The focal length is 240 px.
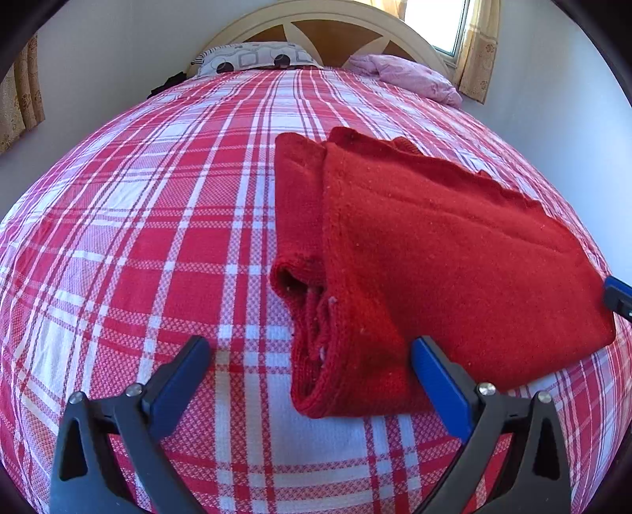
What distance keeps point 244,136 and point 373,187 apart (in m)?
0.18

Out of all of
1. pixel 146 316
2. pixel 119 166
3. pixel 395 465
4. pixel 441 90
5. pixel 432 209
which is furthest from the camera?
pixel 441 90

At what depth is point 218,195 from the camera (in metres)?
0.18

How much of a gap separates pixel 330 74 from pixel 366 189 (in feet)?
3.45

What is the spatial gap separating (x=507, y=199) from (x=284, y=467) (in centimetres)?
34.5

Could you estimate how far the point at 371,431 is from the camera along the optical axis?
89mm

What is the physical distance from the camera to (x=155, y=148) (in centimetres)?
23.6

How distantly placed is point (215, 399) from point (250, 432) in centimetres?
2.2

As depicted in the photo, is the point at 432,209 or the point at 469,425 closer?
the point at 469,425

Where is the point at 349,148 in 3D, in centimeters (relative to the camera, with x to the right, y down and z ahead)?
(4.0, -11.8, 21.4)

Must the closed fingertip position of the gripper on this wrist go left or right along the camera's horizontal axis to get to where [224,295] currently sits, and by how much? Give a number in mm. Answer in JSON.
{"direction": "left", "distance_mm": 46}

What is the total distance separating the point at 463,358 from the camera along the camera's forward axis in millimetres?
98

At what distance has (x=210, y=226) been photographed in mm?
157

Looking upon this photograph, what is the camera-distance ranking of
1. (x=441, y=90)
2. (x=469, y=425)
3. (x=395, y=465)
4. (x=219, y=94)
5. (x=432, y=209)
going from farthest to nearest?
(x=441, y=90), (x=219, y=94), (x=432, y=209), (x=395, y=465), (x=469, y=425)

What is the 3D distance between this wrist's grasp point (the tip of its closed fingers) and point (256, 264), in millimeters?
50

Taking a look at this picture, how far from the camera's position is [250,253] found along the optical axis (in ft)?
0.48

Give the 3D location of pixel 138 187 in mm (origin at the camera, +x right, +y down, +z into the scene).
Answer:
(-167, -80, 184)

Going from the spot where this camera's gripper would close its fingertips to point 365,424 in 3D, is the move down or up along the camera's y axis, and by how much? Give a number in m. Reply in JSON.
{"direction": "down", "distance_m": 0.036}

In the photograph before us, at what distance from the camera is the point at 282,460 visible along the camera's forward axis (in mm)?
78

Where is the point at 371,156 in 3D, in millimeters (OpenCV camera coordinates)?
(61, -110, 212)

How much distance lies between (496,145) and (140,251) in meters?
0.92

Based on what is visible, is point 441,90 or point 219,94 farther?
point 441,90

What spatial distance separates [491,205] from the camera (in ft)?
0.65

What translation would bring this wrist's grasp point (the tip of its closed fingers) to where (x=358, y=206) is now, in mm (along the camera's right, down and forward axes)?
(29, -71, 5)

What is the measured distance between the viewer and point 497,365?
0.09m

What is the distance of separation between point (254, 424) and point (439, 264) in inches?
4.92

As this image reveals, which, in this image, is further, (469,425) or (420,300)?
(420,300)
